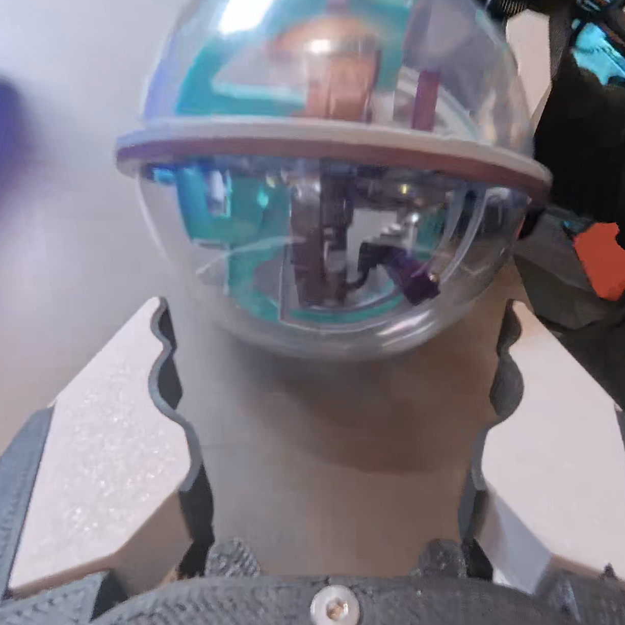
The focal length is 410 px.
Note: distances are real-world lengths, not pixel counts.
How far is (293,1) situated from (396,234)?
6.8cm

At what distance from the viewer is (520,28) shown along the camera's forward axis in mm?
215

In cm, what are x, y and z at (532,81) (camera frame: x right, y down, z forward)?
(11.3, -11.6, 20.8)

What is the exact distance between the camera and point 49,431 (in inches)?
3.21

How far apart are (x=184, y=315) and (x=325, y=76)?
141mm

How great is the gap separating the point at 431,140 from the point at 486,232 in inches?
1.45

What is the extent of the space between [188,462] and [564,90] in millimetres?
420

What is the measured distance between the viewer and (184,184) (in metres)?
0.113

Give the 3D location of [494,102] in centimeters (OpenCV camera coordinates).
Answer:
(5.2, -5.8, 11.5)

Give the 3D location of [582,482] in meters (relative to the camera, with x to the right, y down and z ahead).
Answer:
(0.047, 0.029, 0.066)

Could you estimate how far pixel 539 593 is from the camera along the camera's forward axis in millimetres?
58

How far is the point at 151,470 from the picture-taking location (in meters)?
0.072

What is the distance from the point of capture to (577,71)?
34.6cm

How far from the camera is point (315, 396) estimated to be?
20.9 cm

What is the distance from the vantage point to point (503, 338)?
119 mm

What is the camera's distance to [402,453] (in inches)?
8.06
